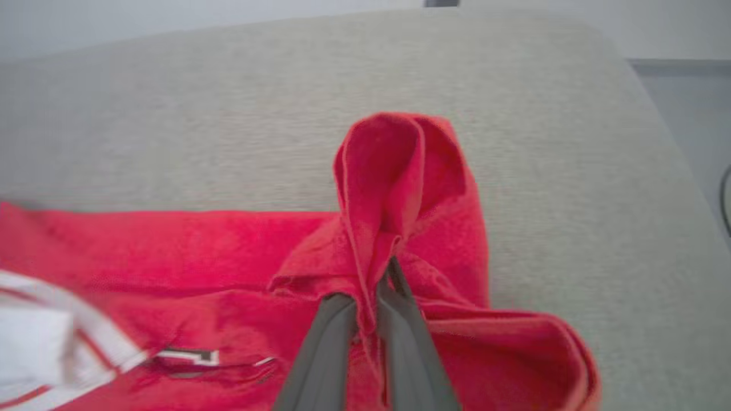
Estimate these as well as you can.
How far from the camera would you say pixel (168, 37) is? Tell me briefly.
11.4 inches or so.
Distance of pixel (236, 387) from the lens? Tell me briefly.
Depth: 5.3 inches.
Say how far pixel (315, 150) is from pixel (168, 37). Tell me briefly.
About 9.1 inches.
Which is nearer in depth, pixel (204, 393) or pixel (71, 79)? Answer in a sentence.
Pixel (204, 393) is closest.
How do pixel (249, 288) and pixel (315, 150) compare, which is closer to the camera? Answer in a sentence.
It looks like pixel (249, 288) is nearer.
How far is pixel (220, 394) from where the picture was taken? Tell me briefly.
Approximately 5.2 inches.
